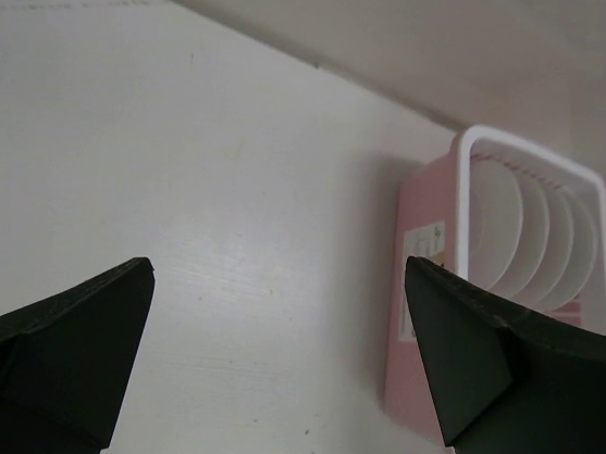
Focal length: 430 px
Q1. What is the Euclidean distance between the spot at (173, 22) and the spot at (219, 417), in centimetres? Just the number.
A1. 47.7

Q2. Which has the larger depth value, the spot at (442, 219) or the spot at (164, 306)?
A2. spot at (442, 219)

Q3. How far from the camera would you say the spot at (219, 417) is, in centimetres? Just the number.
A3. 46.7

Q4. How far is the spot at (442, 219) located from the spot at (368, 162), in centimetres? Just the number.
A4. 15.5

